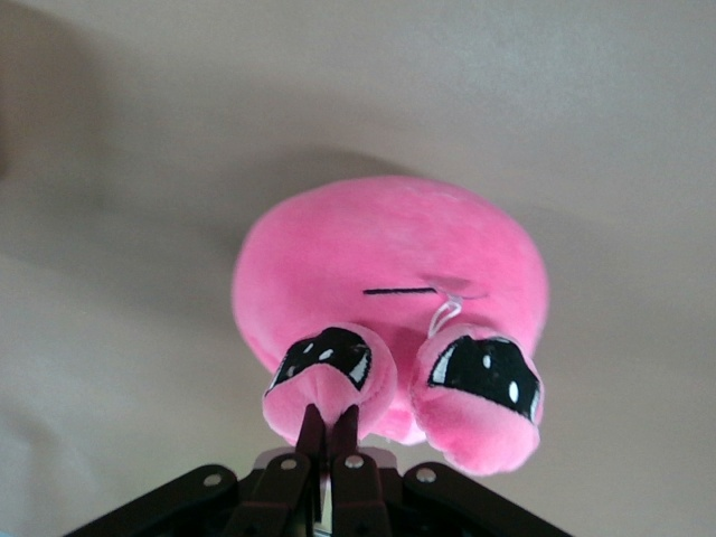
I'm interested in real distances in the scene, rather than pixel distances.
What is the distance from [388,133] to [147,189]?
0.792 feet

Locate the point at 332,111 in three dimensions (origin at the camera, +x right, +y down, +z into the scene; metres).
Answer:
(-0.024, -0.138, 0.376)

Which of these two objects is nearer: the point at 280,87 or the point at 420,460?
the point at 280,87

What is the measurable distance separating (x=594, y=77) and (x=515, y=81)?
6.2cm

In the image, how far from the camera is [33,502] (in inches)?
25.49

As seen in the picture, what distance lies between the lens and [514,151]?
14.70 inches

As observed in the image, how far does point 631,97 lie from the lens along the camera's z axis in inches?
13.64

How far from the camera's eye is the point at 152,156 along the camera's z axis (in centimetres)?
40.8

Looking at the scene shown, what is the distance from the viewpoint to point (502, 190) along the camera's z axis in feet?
1.272

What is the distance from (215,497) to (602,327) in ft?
1.412

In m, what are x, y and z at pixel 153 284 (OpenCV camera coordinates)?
(-0.224, 0.016, 0.466)

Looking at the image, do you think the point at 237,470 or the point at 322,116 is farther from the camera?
the point at 237,470

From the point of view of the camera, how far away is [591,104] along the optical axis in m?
0.352

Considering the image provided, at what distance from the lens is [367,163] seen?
39.1 cm

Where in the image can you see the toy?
[391, 262]

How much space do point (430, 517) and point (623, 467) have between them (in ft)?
1.715

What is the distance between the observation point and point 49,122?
40.4 cm

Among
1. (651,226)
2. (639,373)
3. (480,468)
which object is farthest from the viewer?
(639,373)
